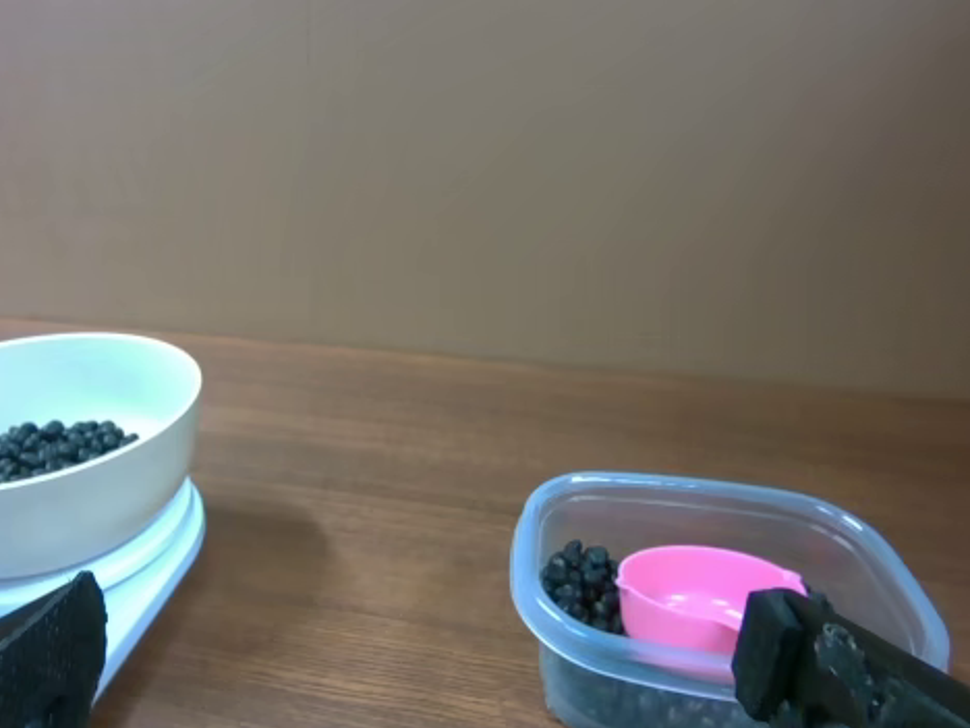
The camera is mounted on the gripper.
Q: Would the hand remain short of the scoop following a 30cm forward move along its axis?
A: no
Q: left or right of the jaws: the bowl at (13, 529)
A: left
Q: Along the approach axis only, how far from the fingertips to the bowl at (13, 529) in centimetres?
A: approximately 15.0cm
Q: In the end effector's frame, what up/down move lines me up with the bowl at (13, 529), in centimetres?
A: 10.2cm down
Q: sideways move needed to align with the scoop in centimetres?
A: 11.5cm to the right
